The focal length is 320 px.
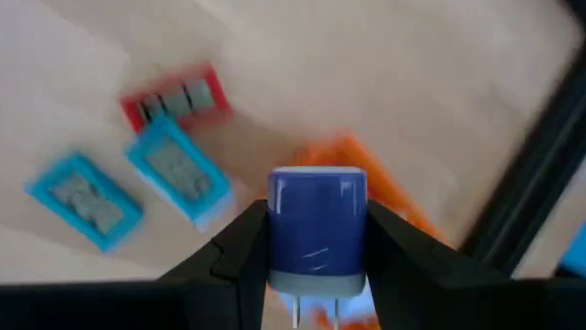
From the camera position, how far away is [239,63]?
22.4 centimetres

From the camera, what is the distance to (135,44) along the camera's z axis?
20.0 cm

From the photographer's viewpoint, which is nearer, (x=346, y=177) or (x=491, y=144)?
(x=346, y=177)

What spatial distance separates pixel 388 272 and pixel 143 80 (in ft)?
0.64

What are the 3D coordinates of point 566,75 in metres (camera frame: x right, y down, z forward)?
(0.288, -0.094, 0.337)

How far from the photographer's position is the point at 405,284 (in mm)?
70

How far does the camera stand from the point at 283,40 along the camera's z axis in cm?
23.0

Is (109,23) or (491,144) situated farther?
(491,144)

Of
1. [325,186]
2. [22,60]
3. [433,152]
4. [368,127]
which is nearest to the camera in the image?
[325,186]

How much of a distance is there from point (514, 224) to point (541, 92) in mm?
143

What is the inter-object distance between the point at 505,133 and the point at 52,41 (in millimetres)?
392

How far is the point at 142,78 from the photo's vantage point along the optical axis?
206 mm

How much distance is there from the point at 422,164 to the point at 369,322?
5.86 inches

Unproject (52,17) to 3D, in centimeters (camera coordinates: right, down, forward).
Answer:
(-14.1, -8.6, 18.2)

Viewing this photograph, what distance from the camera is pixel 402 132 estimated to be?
0.940 ft

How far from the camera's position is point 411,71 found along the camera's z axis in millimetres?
273

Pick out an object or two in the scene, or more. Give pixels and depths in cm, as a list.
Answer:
- red packet [175, 98]: 20.9 cm

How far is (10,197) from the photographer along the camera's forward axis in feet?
0.65
